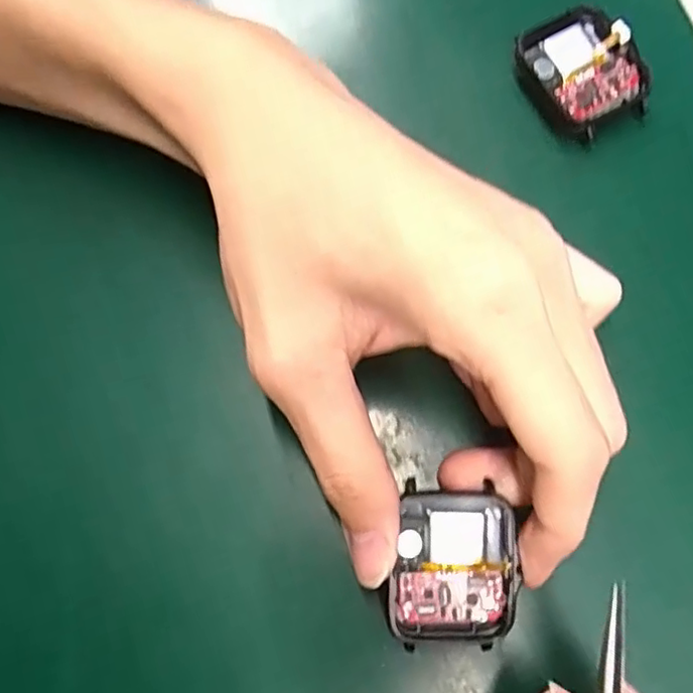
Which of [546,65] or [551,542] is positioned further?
[546,65]

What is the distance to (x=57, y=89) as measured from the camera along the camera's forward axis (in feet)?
0.677

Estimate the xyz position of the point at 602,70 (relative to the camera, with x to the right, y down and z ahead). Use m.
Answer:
(0.092, -0.098, 0.230)

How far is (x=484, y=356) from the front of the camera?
0.146 meters

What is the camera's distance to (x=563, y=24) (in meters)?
0.233

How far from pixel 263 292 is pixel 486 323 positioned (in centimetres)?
5.9

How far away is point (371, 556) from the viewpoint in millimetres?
174

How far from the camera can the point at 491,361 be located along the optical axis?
147mm

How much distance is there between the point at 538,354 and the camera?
0.146 meters

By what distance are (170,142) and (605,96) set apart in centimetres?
14.9

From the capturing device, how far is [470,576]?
18.2cm

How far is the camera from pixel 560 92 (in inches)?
8.99

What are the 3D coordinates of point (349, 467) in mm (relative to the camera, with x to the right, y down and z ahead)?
(1, 32, 168)

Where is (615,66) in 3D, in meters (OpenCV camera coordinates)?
(0.096, -0.099, 0.229)

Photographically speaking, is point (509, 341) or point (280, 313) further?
point (280, 313)

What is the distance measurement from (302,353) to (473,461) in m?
0.063

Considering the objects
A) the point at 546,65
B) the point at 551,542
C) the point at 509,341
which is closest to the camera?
the point at 509,341

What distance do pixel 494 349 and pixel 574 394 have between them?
0.078ft

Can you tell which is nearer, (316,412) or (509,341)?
(509,341)

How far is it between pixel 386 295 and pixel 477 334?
0.024m

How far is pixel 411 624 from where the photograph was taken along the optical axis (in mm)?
181

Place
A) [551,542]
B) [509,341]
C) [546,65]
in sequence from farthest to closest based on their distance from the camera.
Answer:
[546,65]
[551,542]
[509,341]
